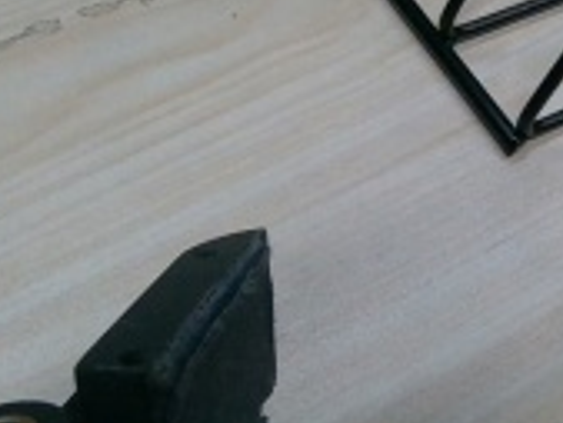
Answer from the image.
> Which one is farther, camera-wise: the surface at <134, 114> or the surface at <558, 381>?
the surface at <134, 114>
> Identify whichever of the surface at <424, 398> and the surface at <18, 168> lies farther from the camera.
the surface at <18, 168>
> The surface at <61, 334> closer than the surface at <111, 91>? Write 1 for yes and 0 for no.
1
> Range to the surface at <291, 254>?
approximately 0.150 m
> distance the surface at <134, 114> and the surface at <18, 168>
approximately 0.026 m
